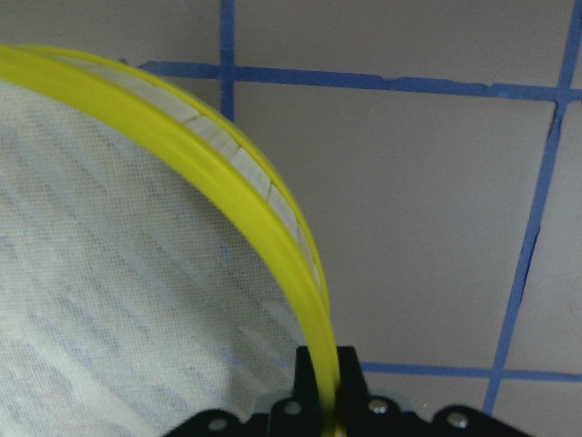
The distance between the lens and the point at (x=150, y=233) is 16 centimetres.
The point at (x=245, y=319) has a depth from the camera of 17 centimetres.
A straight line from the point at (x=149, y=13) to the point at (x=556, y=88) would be 29 centimetres long.
